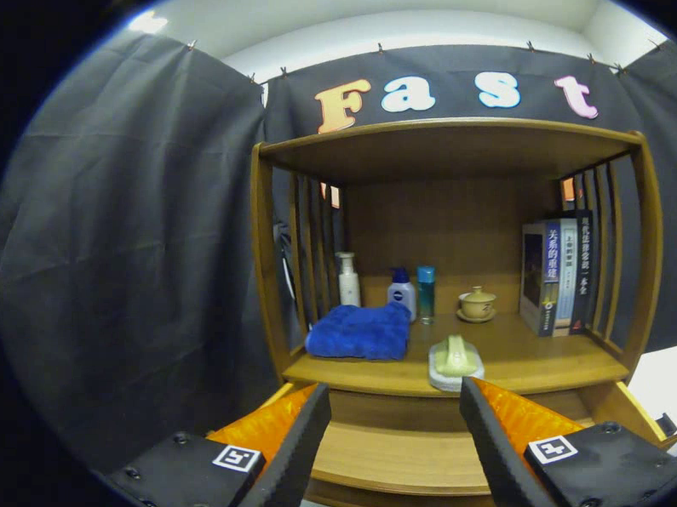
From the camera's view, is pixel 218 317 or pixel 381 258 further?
pixel 218 317

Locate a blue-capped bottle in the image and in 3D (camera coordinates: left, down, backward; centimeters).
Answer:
[402, 293], at (-14.3, 10.3, -60.5)

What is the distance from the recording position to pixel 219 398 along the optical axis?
0.801 m

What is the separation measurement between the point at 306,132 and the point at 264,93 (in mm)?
504

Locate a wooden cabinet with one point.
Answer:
[640,239]

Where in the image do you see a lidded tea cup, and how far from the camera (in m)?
(478, 303), 0.526 m

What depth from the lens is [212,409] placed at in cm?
75.2

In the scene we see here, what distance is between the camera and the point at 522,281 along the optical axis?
1.741 ft

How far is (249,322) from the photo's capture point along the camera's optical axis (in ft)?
3.459

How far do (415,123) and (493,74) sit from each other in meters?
1.060

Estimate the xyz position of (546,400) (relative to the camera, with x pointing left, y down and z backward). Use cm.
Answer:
(-35.4, 30.5, -31.0)

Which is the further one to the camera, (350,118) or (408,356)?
(350,118)

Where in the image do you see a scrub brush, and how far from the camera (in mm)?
(456, 361), 316 mm

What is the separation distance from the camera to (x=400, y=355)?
1.304ft

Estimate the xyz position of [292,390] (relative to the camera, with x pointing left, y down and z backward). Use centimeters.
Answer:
(8.3, 24.2, -37.5)

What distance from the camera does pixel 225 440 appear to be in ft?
0.258

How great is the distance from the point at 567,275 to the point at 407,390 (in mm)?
357

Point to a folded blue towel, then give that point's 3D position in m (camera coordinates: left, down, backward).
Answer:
(360, 332), at (-0.034, 0.150, -0.439)

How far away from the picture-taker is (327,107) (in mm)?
1153

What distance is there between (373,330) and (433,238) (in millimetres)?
321

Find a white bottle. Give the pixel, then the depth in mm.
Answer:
(347, 278), 629 mm

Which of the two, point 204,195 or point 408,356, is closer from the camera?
point 408,356

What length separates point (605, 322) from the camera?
29.0 centimetres
